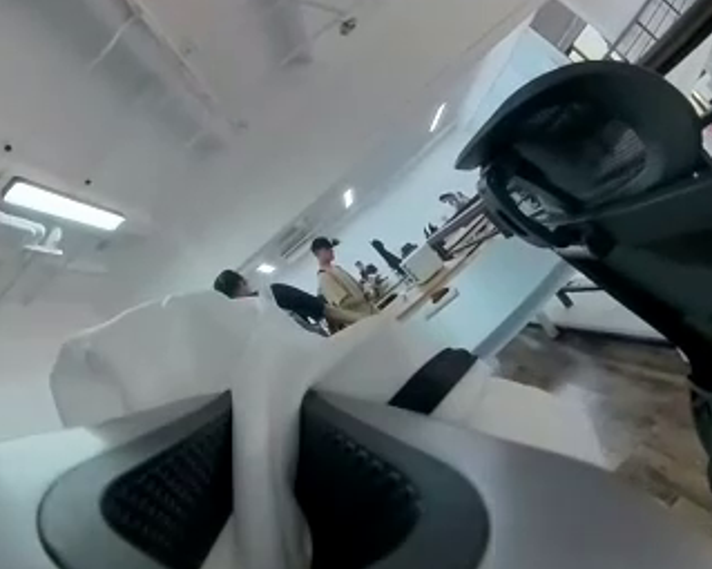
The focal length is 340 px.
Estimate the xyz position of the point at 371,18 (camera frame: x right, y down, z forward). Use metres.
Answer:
(0.344, -3.269, 3.488)

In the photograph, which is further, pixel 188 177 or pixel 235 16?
pixel 188 177

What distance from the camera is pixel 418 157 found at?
6687 millimetres

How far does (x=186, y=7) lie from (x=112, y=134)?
1246mm

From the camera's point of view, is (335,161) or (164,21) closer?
(164,21)

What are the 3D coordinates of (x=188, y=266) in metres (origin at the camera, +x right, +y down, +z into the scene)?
(-1.933, -0.172, 3.600)

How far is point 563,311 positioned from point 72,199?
11.126 feet

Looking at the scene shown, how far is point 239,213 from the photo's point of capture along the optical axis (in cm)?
359.8

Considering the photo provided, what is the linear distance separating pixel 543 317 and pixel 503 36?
3.91 metres

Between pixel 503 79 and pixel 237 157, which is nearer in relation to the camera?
pixel 237 157

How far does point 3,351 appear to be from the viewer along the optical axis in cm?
195.5

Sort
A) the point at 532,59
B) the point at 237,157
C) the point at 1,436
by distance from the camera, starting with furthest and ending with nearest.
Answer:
1. the point at 532,59
2. the point at 237,157
3. the point at 1,436

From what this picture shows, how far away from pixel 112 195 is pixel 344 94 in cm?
282.6

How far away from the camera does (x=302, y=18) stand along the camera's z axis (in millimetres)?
2754

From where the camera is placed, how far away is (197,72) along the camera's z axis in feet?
7.19

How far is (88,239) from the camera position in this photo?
2.52 metres

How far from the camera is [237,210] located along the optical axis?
141.57 inches

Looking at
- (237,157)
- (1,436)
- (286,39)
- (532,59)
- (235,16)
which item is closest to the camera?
(1,436)

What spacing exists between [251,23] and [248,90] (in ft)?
2.59

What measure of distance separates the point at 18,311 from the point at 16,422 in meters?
1.15

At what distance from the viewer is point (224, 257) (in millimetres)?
3625

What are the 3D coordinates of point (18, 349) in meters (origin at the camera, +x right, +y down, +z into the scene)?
(-2.960, 0.729, 2.128)

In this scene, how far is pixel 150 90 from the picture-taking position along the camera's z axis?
215.0cm
